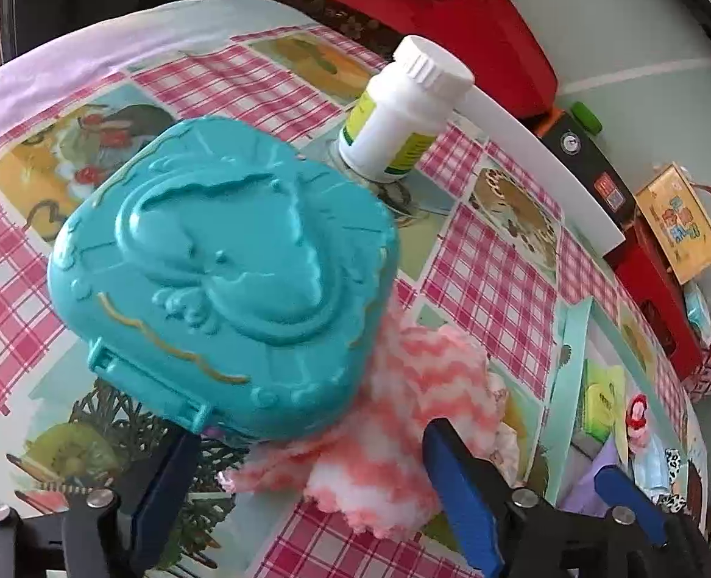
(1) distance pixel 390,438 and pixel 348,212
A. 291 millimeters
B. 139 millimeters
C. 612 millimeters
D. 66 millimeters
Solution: D
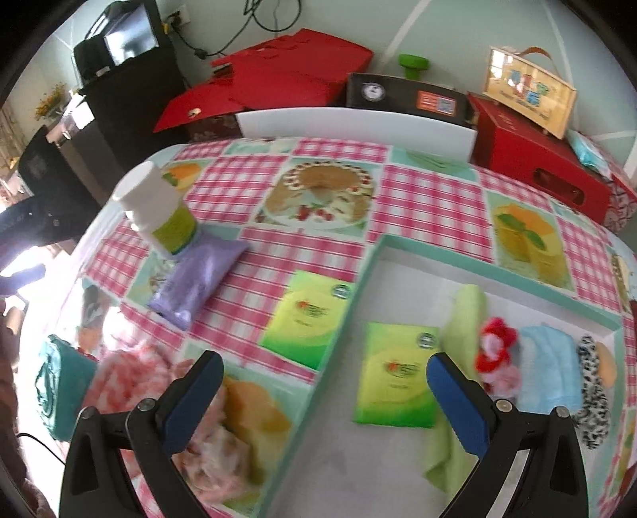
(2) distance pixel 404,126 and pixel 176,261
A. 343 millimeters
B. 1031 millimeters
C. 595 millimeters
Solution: A
